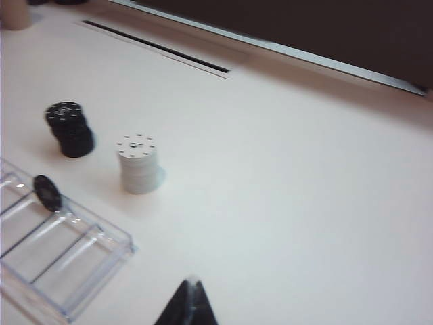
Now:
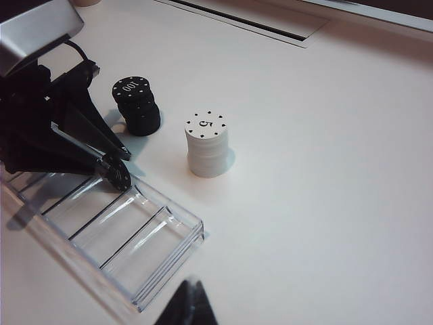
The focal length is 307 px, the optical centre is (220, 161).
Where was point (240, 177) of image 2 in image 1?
[169, 193]
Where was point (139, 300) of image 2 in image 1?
[69, 312]
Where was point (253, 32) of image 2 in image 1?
[184, 63]
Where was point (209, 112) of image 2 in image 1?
[139, 135]
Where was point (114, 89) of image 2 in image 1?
[45, 113]
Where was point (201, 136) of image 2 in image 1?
[132, 156]
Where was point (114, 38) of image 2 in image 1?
[46, 62]
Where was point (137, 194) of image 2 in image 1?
[68, 213]
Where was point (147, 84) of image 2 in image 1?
[79, 109]
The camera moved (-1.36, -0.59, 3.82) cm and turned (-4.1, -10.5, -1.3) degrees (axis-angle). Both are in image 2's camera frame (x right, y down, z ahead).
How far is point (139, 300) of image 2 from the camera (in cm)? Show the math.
Same point in image 1: (69, 312)
Lens distortion: small
Corrected for the turn = (69, 312) rotated by (4.1, 10.5, 1.3) degrees = (134, 274)
Parallax in y = 274 - 300 = -26 px
Pixels from centre = 274 - 161 = 113 px
Depth = (focal length × move down - pixels from centre × move ahead) / parallax = (307 × (-0.59) - 113 × 3.82) / (-26) = (-181.13 - 431.66) / (-26) = -612.79 / (-26) = 23.6 cm
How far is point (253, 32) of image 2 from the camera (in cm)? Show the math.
Same point in image 1: (184, 63)
Lens distortion: small
Corrected for the turn = (184, 63) rotated by (4.1, 10.5, 1.3) degrees = (243, 38)
Parallax in x = 243 - 253 = -10 px
Pixels from centre = 243 - 220 = 23 px
Depth = (focal length × move right - pixels from centre × move ahead) / parallax = (307 × (-1.36) - 23 × 3.82) / (-10) = (-417.52 - 87.86) / (-10) = -505.38 / (-10) = 50.5 cm
